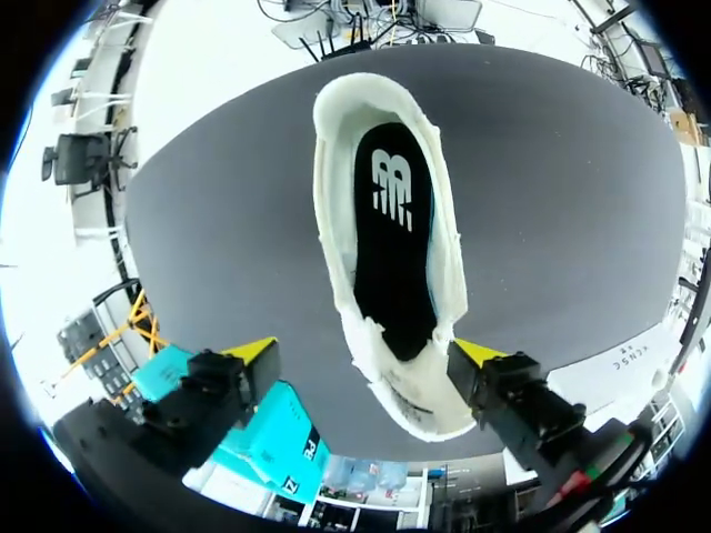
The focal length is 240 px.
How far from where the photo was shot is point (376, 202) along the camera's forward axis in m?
0.166

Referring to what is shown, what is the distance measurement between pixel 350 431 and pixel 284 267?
33.2cm

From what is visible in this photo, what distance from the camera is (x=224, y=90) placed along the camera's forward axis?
19.7 cm

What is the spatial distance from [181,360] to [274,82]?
54.1 cm

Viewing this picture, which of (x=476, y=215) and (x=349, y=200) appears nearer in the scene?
(x=349, y=200)

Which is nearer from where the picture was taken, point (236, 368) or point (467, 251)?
point (236, 368)

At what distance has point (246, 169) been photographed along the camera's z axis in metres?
0.227

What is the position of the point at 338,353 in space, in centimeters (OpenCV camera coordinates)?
(-2.8, 11.8, 28.3)

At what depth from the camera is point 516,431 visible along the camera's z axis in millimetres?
45

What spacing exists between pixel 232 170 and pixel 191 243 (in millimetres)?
139

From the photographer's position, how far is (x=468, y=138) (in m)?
0.173

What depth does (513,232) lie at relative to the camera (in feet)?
0.625

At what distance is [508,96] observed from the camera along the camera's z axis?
0.146 m

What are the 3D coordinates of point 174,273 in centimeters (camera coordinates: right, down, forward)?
(-32.6, 2.1, 31.6)

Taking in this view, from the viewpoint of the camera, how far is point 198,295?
1.034ft

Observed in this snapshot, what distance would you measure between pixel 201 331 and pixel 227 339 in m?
0.073

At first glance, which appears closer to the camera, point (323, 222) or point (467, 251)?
point (323, 222)

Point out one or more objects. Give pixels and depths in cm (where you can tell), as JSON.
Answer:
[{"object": "shoe", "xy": [444, 268]}, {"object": "black insole", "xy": [394, 239], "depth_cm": 17.2}]
